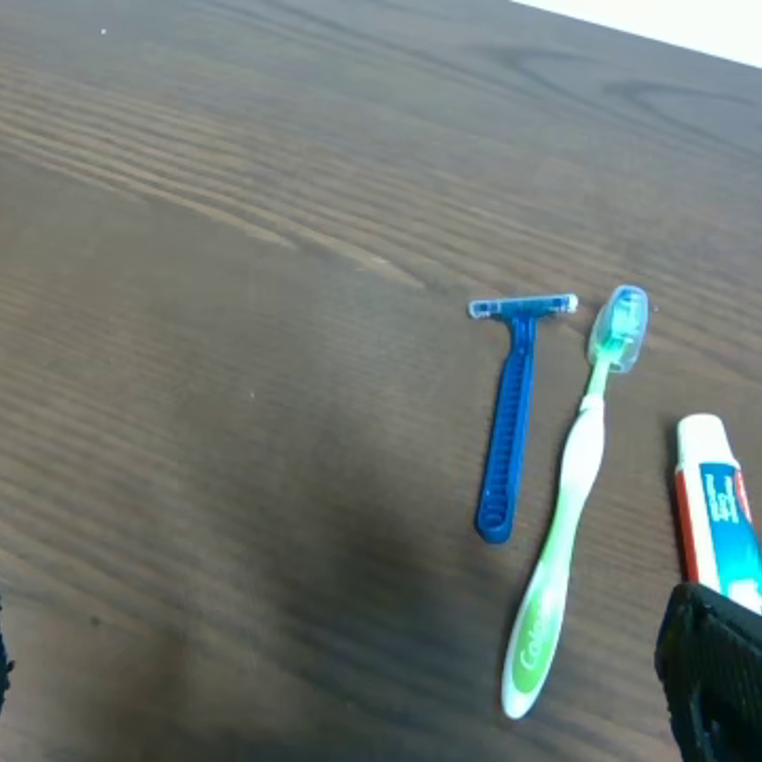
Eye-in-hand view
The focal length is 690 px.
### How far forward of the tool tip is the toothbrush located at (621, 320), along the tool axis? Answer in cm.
Something like 19.7cm.

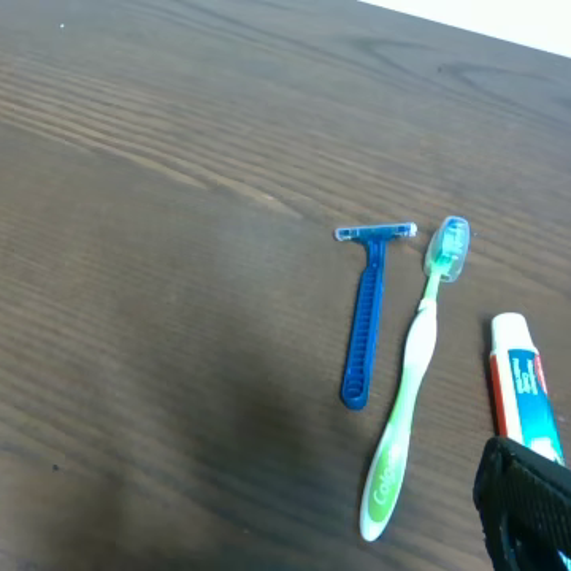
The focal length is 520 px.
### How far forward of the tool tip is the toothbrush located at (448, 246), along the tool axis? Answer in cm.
Something like 19.5cm.

